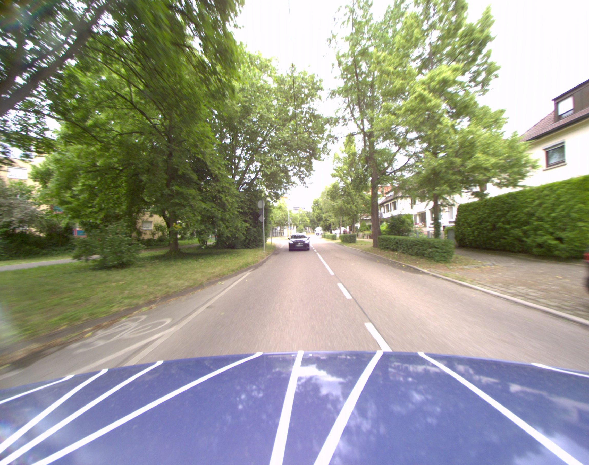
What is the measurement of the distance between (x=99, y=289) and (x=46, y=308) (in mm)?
1544

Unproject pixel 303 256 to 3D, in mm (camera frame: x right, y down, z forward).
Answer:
(599, 1624, 15957)

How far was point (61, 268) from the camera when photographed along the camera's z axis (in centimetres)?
1079

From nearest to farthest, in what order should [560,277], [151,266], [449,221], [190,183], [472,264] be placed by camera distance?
1. [560,277]
2. [472,264]
3. [151,266]
4. [190,183]
5. [449,221]

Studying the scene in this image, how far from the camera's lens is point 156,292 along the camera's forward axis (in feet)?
20.6

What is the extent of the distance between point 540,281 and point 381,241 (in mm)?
8588

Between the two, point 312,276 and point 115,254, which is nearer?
point 312,276

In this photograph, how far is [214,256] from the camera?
14367mm

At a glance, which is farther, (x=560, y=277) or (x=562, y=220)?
(x=562, y=220)

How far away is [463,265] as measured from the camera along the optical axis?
9127 mm

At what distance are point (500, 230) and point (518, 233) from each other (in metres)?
0.94

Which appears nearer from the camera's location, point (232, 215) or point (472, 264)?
point (472, 264)

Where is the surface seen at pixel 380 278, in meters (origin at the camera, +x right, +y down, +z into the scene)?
(2.96, 1.58, 8.00)

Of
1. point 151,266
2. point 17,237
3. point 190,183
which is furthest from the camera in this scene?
point 17,237

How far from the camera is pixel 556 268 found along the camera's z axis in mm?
7951

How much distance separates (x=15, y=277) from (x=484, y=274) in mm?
16561

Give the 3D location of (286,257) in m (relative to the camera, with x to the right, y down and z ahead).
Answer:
(-0.56, 1.69, 15.73)

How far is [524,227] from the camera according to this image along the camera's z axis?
31.5ft

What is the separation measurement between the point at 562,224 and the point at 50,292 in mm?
16143

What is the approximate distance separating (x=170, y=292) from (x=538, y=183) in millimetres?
20439

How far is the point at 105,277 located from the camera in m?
8.18

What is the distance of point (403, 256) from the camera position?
39.5ft

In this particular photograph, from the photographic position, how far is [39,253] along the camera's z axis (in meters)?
18.6
